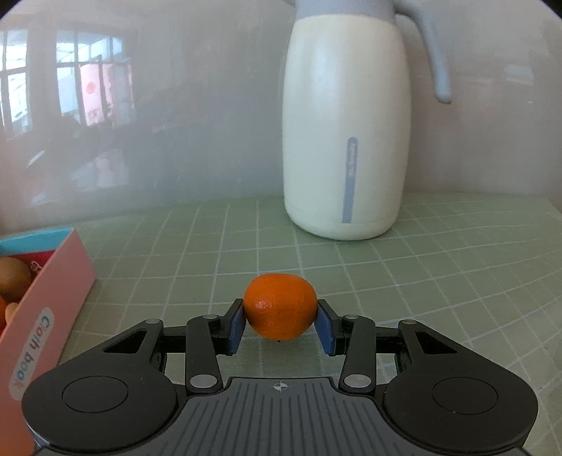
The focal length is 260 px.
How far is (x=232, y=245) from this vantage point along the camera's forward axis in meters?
0.255

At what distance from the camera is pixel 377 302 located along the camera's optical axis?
0.606 ft

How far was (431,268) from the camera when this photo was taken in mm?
210

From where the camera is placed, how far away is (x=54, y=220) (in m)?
0.348

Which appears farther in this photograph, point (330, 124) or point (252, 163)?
point (252, 163)

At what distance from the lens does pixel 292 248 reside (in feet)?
0.804

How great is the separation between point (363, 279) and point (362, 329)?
12.1cm

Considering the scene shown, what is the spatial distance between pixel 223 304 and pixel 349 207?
13.3 centimetres

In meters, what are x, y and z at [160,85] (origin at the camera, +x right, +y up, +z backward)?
(-0.152, 0.200, -0.265)

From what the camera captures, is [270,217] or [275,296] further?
[270,217]

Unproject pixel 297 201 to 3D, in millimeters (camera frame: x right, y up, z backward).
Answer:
(16, 40, -254)

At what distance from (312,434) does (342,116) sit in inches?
8.10

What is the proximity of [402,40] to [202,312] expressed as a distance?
11.45 inches

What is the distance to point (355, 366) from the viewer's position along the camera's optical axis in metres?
0.069

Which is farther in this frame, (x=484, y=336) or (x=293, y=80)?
(x=293, y=80)

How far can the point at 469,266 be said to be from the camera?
0.207 meters

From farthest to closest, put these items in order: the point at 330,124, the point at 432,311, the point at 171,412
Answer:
the point at 330,124 > the point at 432,311 > the point at 171,412

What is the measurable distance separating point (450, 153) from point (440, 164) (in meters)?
0.026

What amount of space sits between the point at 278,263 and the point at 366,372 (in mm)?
166

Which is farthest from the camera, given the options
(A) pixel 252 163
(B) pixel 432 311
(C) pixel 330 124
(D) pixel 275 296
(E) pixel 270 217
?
(A) pixel 252 163

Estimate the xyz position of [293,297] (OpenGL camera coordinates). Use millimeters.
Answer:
(6, -27, -128)

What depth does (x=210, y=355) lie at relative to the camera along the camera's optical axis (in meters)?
0.074

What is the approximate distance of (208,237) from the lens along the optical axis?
26.8cm
